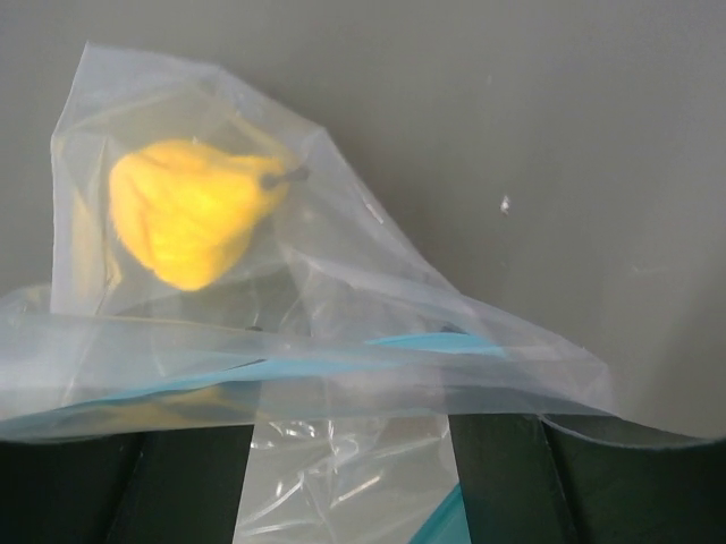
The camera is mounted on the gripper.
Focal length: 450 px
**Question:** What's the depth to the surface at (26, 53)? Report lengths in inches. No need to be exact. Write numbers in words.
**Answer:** Ten inches

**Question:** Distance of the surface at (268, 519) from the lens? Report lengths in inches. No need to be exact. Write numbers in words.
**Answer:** Nine inches

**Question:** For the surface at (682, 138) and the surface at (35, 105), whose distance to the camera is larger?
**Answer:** The surface at (35, 105)

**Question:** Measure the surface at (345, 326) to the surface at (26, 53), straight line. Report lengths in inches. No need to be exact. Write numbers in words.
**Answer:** Nine inches

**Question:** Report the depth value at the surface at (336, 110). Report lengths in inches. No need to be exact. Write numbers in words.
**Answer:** Nine inches

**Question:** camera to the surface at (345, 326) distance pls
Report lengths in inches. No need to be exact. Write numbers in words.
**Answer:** Nine inches

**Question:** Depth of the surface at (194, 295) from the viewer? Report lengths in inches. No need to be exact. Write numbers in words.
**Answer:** Nine inches

